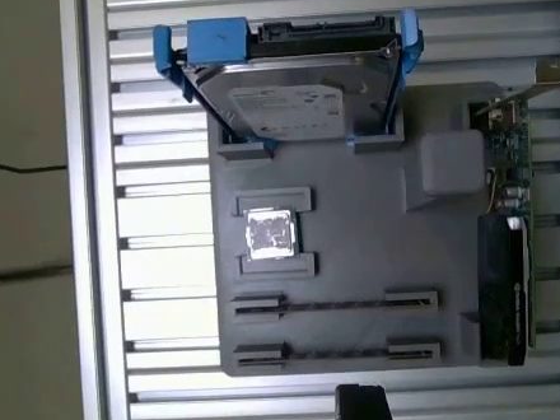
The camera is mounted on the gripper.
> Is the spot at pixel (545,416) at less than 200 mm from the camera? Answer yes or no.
no
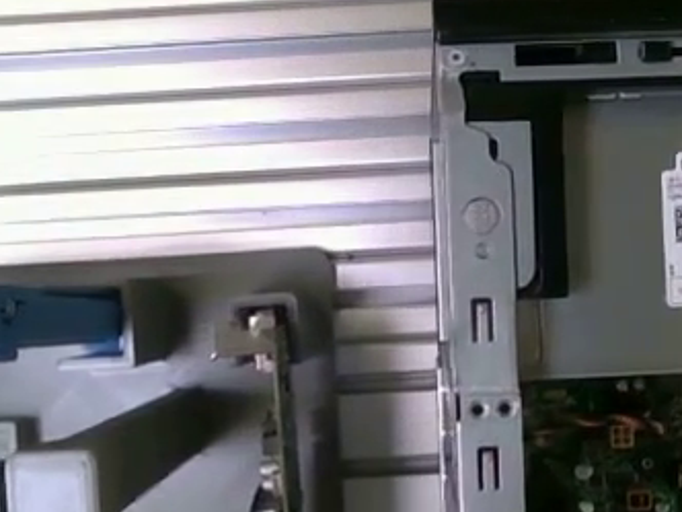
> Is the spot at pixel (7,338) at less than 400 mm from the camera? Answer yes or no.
yes
